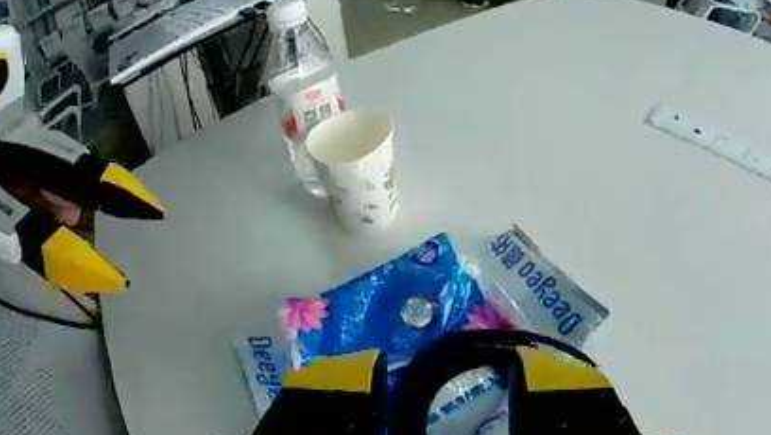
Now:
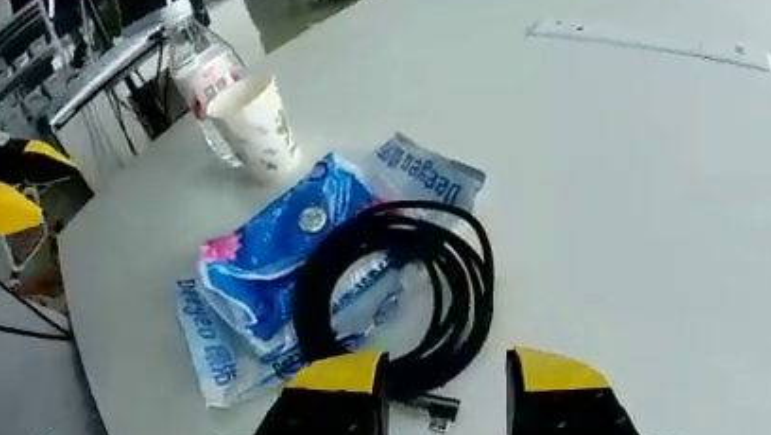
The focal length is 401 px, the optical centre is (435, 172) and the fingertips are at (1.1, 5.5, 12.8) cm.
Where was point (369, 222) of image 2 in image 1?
[485, 341]
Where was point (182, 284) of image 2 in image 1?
[253, 342]
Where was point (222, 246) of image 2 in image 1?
[304, 310]
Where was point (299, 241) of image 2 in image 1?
[400, 334]
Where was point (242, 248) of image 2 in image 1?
[329, 318]
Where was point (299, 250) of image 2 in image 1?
[399, 345]
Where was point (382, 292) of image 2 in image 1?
[483, 410]
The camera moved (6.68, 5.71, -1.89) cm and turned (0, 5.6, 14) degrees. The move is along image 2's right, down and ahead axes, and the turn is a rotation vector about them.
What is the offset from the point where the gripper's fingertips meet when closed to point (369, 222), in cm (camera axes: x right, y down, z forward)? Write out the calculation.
Same point in image 1: (485, 341)
Lens distortion: small
With the camera's turn undone = (485, 341) rotated by (0, -5.6, -14) degrees = (485, 327)
Disparity in x = 485 − 369 = 116 px
Pixels from centre = 485 − 435 = 50 px
Depth = (focal length × move right − pixels from centre × move ahead) / disparity = (401 × 6.68 − 50 × (-1.89)) / 116 = (2678.68 − (-94.5)) / 116 = 2773.18 / 116 = 23.9 cm
Right of the camera = (x − centre x) × depth / focal length = (369 − 435) × 23.9 / 401 = -3.9 cm
Down from the camera = (y − centre y) × depth / focal length = (222 − 172) × 23.9 / 401 = 3.0 cm
From the fingertips = (right, down, depth) − fingertips = (-3.9, 3.0, 23.9) − (1.1, 5.5, 12.8) = (-5.0, -2.5, 11.1) cm
Between the fingers? no
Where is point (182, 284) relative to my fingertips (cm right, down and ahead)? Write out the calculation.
Same point in image 1: (253, 342)
Lens distortion: too large to triangulate
Depth by eye ≈ 22.4 cm
Right of the camera ≈ -17.2 cm
Down from the camera ≈ 7.6 cm
From the fingertips = (right, down, depth) − fingertips = (-17.2, 7.6, 22.4) − (1.1, 5.5, 12.8) = (-18.3, 2.1, 9.6) cm
Between the fingers? no
